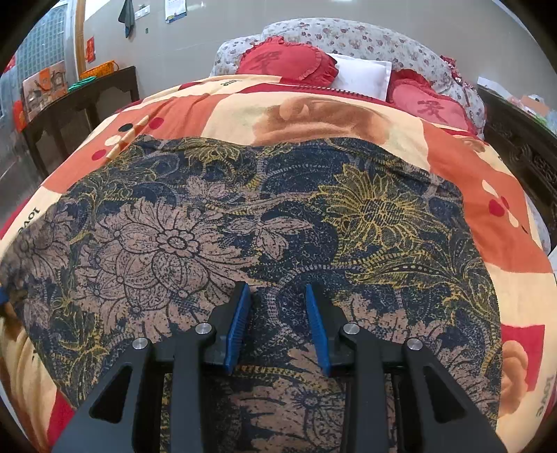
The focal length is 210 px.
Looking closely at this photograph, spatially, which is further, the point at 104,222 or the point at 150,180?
the point at 150,180

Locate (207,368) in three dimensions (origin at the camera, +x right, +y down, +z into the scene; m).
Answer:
(-0.024, 0.046, 0.060)

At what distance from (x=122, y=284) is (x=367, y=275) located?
161 mm

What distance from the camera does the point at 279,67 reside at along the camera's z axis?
0.569 m

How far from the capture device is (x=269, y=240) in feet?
0.469

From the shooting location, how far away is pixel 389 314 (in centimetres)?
10.7

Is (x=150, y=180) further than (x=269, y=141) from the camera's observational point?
No

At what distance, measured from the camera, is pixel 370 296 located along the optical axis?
0.382ft

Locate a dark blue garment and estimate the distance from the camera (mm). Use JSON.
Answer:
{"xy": [244, 227], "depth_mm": 151}

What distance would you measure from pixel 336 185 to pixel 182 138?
204 mm

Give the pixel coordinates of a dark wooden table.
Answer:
[80,94]

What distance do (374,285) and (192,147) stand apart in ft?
0.754

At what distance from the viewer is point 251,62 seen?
630mm

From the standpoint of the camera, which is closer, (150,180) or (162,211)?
(162,211)

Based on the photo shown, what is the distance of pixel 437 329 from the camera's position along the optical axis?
9.6cm

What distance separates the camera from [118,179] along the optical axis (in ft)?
0.629

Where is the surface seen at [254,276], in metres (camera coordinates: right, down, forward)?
(-0.015, 0.026, 0.128)

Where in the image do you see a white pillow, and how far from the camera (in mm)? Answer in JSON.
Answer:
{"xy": [362, 77], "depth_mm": 575}

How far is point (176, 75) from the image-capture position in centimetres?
109.9

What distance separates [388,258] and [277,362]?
9.6cm

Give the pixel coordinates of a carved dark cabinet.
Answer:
[522, 146]
